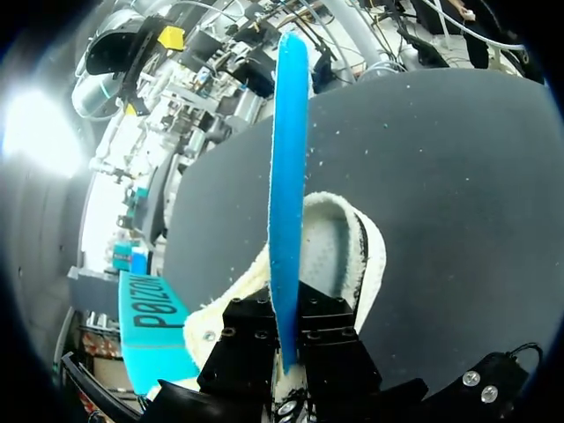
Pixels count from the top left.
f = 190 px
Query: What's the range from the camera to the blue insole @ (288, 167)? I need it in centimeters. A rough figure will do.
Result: 7
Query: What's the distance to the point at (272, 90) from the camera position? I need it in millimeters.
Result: 1793
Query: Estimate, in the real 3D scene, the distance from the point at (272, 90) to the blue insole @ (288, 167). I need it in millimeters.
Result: 2282
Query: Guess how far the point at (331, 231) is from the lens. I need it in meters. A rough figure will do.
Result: 0.13
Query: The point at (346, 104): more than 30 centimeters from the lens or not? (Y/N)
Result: N
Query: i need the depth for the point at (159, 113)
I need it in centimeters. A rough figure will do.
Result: 260
